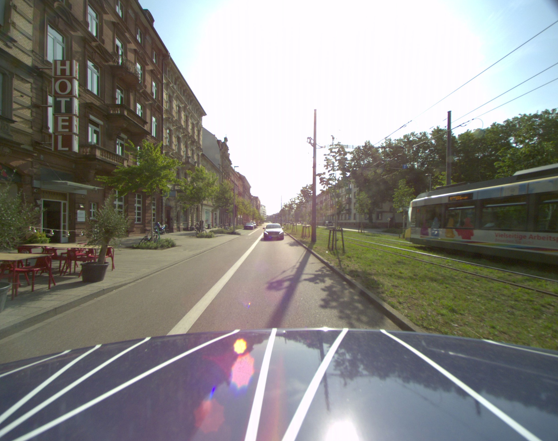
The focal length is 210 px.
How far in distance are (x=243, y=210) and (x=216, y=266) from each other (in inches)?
1330

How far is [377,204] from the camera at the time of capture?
2055 inches

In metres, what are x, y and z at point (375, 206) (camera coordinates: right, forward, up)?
(22.84, 50.76, 3.28)

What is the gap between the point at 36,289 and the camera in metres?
4.72

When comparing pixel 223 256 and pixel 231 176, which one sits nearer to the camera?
pixel 223 256

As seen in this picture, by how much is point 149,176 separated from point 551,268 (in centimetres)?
1598

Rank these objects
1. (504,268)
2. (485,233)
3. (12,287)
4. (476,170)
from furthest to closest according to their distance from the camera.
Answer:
(476,170), (485,233), (504,268), (12,287)

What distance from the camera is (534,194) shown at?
7.09 meters

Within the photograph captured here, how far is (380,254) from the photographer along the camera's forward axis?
11.1 metres

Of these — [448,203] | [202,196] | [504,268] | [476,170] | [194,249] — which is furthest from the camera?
[476,170]

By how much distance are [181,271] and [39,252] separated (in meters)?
3.61

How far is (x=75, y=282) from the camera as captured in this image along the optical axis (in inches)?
215

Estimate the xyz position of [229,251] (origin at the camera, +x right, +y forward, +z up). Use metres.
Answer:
(-2.97, 12.33, -1.80)

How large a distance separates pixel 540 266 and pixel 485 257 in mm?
1739

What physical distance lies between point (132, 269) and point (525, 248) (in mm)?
13358

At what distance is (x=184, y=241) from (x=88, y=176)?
6943mm

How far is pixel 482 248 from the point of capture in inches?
341

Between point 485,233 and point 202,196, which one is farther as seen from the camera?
point 202,196

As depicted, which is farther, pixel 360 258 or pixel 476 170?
pixel 476 170

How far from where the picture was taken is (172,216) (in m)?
24.3

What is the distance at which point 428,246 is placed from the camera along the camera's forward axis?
11894 millimetres

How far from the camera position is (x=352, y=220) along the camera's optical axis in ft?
212

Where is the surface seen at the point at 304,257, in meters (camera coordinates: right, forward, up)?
(1.17, 9.78, -1.73)
